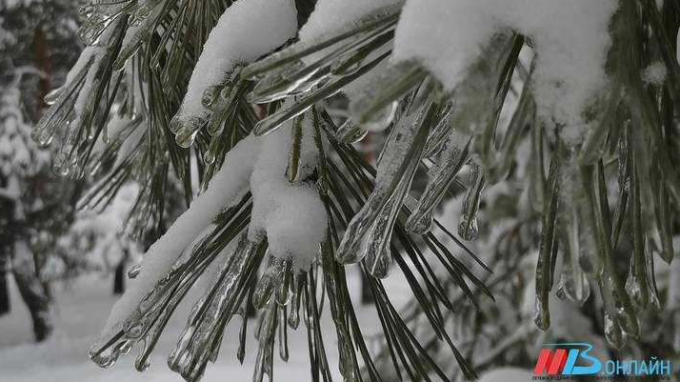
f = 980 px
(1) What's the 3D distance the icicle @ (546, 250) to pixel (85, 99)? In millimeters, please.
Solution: About 212 mm, straight-line.
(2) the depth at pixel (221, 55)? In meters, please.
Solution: The camera is 0.343 m from pixel (221, 55).
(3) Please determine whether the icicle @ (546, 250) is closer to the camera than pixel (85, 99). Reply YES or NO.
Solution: YES
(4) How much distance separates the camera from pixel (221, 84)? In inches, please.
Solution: I'd estimate 13.3 in.
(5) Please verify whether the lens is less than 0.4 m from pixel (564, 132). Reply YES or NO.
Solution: YES
